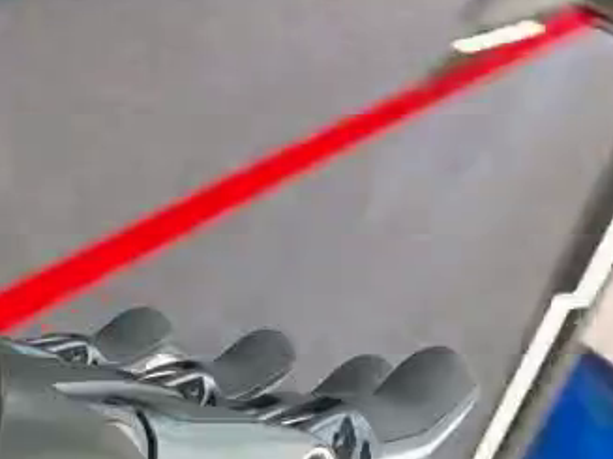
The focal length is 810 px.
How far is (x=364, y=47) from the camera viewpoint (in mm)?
2736

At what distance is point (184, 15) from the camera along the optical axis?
2.00m

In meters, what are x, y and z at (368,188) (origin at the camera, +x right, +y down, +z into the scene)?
(0.247, -0.175, 3.377)

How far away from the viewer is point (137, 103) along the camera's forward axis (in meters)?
2.06

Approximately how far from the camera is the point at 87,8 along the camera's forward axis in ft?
5.77

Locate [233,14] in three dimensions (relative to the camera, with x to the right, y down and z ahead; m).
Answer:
(-0.198, -0.580, 2.140)

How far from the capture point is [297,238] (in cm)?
315.6

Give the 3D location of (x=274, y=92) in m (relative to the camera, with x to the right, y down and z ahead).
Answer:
(-0.102, -0.424, 2.487)

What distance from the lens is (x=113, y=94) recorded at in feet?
6.48

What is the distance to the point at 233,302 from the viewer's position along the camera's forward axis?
307.3 cm

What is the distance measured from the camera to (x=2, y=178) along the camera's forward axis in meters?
1.86

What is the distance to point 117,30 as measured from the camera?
186.1cm
